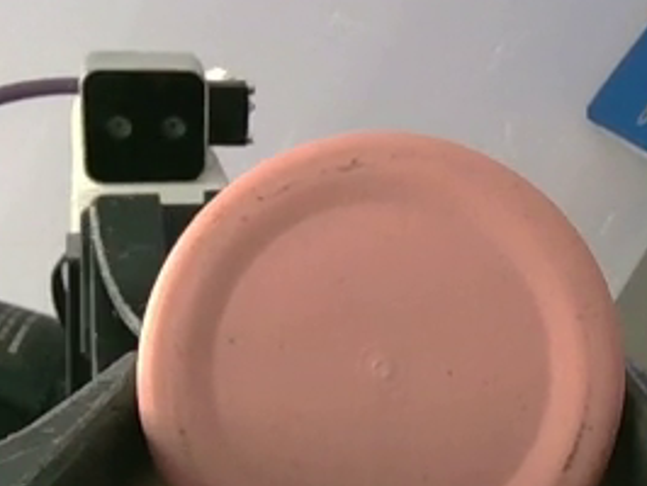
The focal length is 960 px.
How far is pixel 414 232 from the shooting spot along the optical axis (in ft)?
0.392

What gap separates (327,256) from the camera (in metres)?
0.119

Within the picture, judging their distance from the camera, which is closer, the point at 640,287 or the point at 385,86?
the point at 640,287

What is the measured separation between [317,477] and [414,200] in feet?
0.118

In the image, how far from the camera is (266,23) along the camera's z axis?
0.791 m

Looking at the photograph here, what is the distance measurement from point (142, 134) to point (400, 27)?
0.509m

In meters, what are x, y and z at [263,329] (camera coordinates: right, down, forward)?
(-0.007, 0.011, 0.118)

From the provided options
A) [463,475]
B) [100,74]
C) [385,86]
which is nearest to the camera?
[463,475]

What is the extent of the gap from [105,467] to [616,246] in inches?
31.76

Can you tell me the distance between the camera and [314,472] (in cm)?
11.5

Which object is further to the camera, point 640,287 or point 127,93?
point 640,287

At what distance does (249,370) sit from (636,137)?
645mm

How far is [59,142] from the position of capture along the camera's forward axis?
30.05 inches

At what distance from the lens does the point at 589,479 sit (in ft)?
0.375

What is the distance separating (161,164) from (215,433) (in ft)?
0.763

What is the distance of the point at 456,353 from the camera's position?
0.116m

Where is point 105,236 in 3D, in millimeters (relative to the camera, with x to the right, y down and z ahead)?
(-66, -2, 300)

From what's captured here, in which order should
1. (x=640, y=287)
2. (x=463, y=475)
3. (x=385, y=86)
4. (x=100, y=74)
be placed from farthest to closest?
(x=385, y=86) > (x=640, y=287) > (x=100, y=74) > (x=463, y=475)

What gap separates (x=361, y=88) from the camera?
0.809 meters

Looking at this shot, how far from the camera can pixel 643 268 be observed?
29.74 inches

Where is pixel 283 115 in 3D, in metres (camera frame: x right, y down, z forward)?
(-0.032, -0.107, 0.805)
